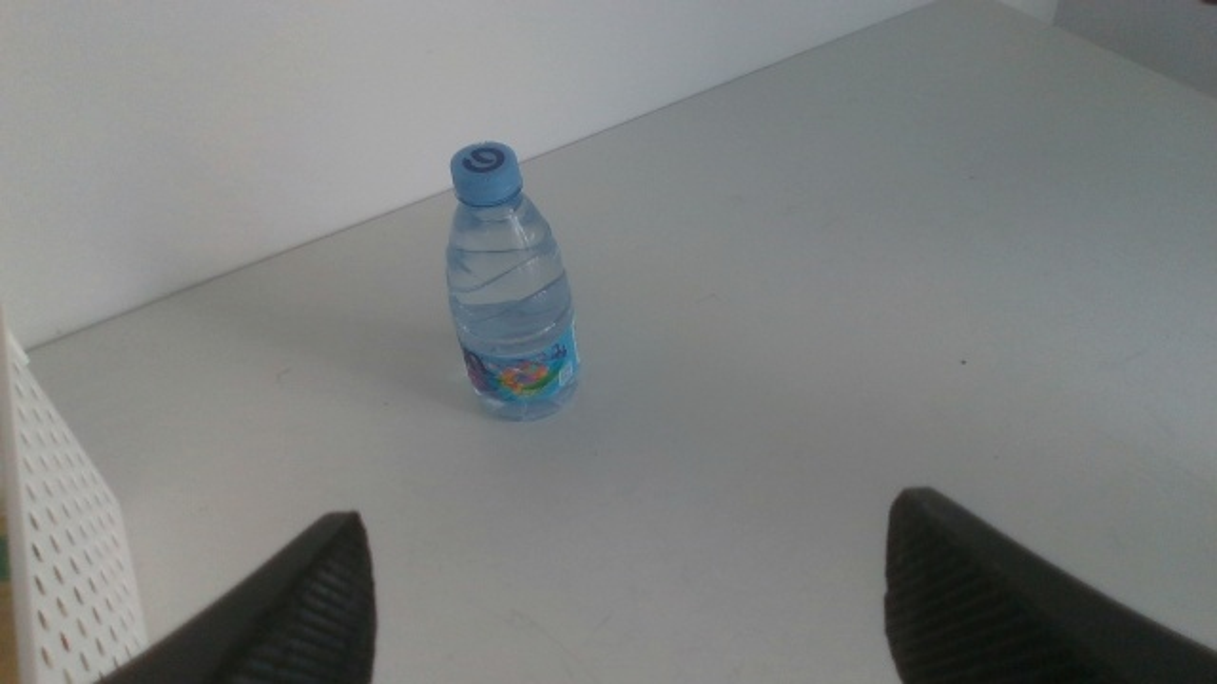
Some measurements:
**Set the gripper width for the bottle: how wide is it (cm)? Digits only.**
5.9

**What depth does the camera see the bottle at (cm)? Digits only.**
41.1

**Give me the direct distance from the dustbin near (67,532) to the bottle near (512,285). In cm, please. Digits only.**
22.7

